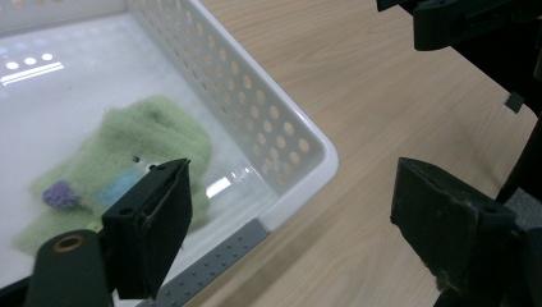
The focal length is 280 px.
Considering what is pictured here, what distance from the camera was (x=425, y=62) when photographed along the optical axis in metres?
0.406

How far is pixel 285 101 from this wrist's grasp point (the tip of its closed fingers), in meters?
0.072

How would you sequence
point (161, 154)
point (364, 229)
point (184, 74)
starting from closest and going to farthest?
point (161, 154) → point (364, 229) → point (184, 74)

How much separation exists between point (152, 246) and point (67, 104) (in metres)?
0.217

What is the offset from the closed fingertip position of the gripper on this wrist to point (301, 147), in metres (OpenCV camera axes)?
(0.009, -0.010, 0.066)

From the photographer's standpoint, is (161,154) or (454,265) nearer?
(454,265)

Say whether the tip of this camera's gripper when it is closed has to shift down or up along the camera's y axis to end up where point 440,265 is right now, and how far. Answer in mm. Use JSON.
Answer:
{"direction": "down", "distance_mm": 22}

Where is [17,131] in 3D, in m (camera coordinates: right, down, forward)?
(-0.185, -0.016, 0.202)

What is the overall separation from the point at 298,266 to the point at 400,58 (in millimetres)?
334

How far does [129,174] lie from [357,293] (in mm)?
180

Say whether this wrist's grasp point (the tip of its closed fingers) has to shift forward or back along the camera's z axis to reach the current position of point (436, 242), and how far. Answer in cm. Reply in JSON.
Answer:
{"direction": "back", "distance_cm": 4.1}

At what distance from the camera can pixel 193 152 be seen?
18.3 centimetres

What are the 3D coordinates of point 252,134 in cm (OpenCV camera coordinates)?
(-1.3, -1.4, 21.6)

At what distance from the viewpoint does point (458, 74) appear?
16.17 inches

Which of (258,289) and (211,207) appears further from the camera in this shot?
(211,207)

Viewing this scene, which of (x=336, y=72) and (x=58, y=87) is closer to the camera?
(x=58, y=87)

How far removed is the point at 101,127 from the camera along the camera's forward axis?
165 mm

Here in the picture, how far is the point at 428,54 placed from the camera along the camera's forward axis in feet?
1.385

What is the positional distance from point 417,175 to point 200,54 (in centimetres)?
19.4

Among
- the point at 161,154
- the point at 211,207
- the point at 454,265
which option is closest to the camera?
the point at 454,265

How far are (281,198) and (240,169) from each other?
0.099 meters

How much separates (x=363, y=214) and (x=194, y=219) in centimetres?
14.3

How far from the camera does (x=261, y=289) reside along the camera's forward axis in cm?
19.0

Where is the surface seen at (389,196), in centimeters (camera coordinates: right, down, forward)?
(11.3, 4.1, 26.0)

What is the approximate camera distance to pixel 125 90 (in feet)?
0.800

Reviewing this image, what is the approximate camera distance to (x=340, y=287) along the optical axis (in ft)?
0.671

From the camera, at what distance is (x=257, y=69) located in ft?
0.597
